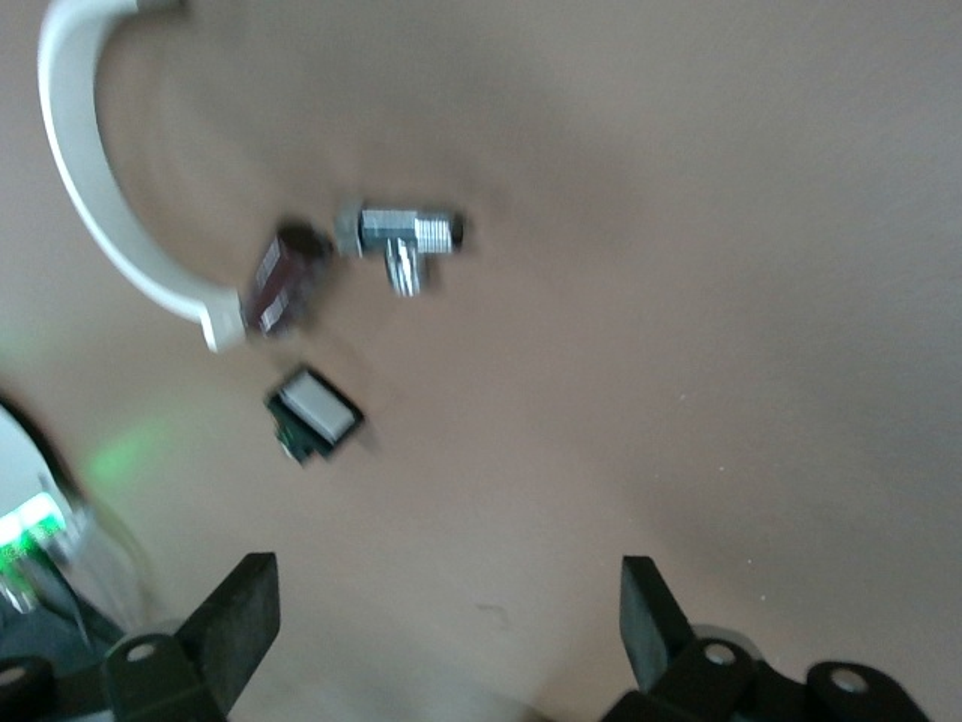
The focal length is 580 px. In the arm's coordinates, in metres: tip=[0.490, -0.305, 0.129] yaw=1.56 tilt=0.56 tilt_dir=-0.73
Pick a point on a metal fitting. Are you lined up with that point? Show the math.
Metal fitting: at (399, 239)
Spot straight below the gripper: (575, 365)
Offset right in the picture ≈ -0.080 m
Offset up in the picture ≈ 0.059 m
Picture right, in the arm's axes = (cos(yaw), sin(yaw)) = (cos(1.56), sin(1.56)) = (0.011, 1.000)
Picture up, in the arm's axes = (-sin(yaw), cos(yaw)) = (-1.000, 0.011)
Move = offset right · picture right + offset up · picture up = -0.080 · (0.011, 1.000) + 0.059 · (-1.000, 0.011) = (-0.060, -0.079) m
Goal = tip + move = (0.490, -0.305) + (-0.060, -0.079) = (0.430, -0.384) m
Distance to move = √((-0.060)² + (-0.079)²) = 0.099 m
Lined up (within 0.02 m)? 0.099 ≥ 0.02, so no
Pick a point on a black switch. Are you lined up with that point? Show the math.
Black switch: at (317, 414)
Spot straight below the gripper: (575, 365)
Offset right in the picture ≈ -0.143 m
Offset up in the picture ≈ -0.049 m
Picture right, in the arm's axes = (cos(yaw), sin(yaw)) = (cos(1.56), sin(1.56)) = (0.011, 1.000)
Picture up, in the arm's axes = (-sin(yaw), cos(yaw)) = (-1.000, 0.011)
Move = offset right · picture right + offset up · picture up = -0.143 · (0.011, 1.000) + (-0.049) · (-1.000, 0.011) = (0.047, -0.144) m
Goal = tip + move = (0.490, -0.305) + (0.047, -0.144) = (0.537, -0.449) m
Distance to move = √(0.047² + (-0.144)²) = 0.151 m
Lined up (within 0.02 m)? 0.151 ≥ 0.02, so no
